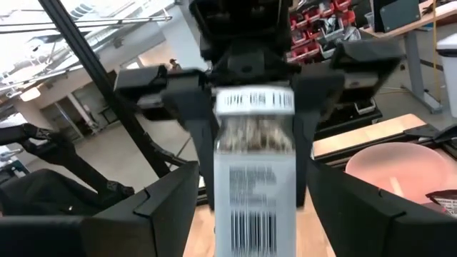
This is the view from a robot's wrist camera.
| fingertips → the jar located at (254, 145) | 1.2 centimeters |
